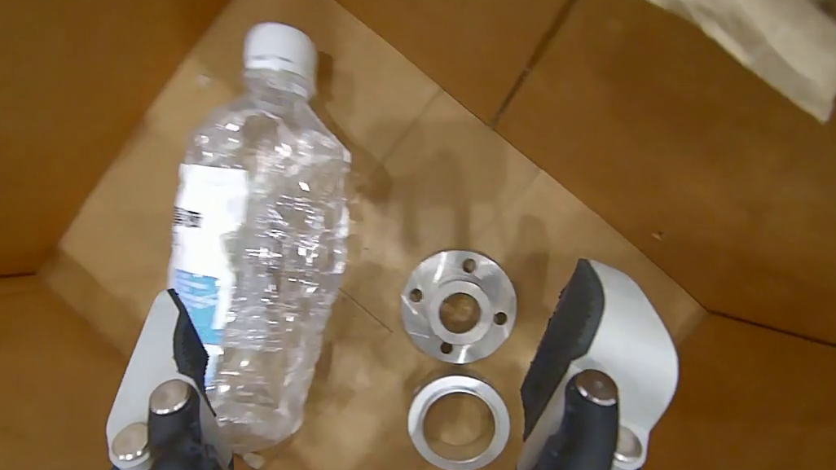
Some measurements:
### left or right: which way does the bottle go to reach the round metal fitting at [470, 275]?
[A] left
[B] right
[B] right

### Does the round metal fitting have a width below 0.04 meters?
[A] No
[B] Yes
[A] No

